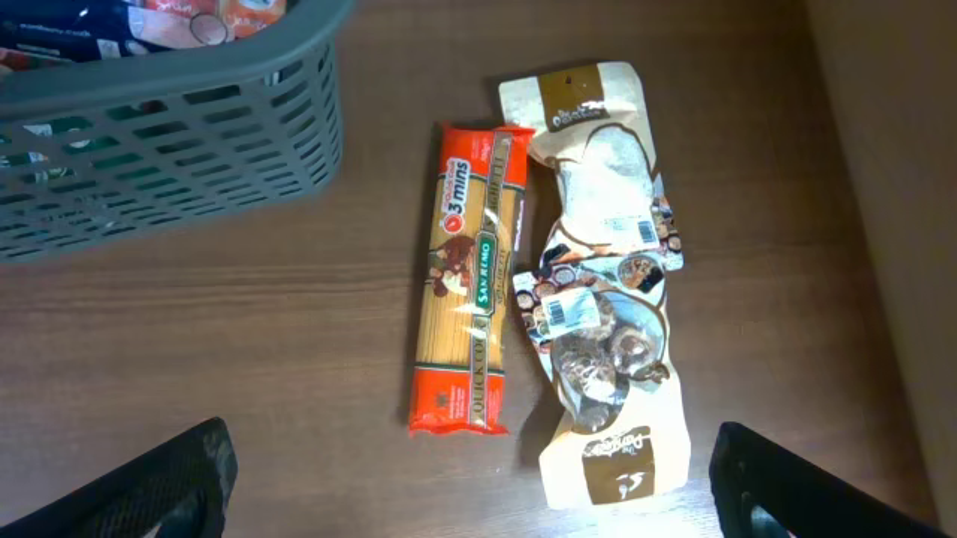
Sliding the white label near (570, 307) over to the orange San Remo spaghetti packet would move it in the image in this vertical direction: up.
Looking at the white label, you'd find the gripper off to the left in this shot.
